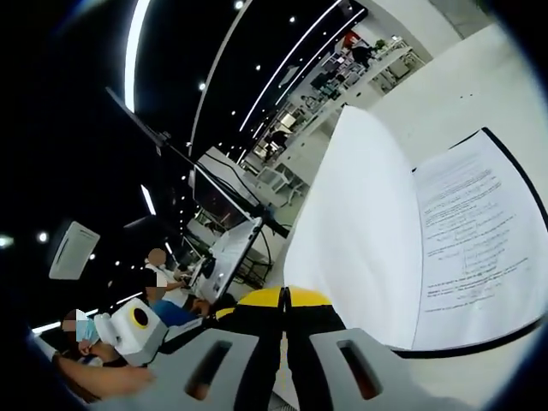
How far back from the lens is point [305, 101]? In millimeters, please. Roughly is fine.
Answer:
around 5279 mm
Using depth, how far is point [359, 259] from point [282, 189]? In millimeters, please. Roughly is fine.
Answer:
around 3203 mm
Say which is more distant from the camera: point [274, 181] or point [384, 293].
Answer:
point [274, 181]
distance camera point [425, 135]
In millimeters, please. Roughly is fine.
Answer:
around 294 mm
